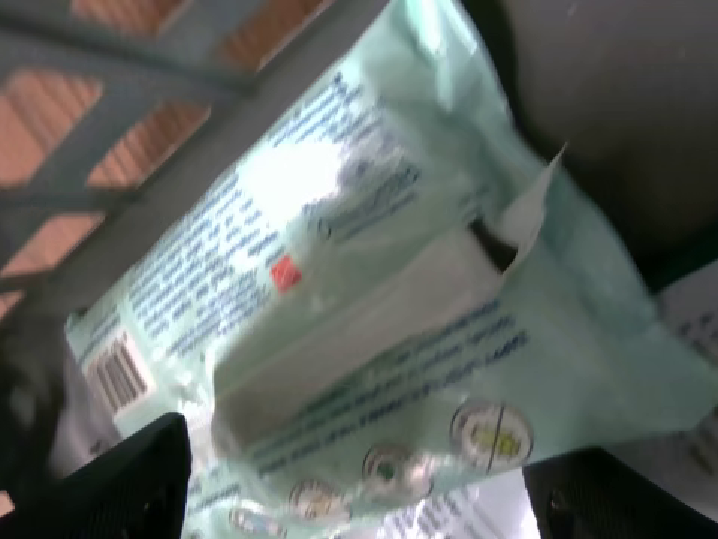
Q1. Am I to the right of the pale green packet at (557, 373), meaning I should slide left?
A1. nope

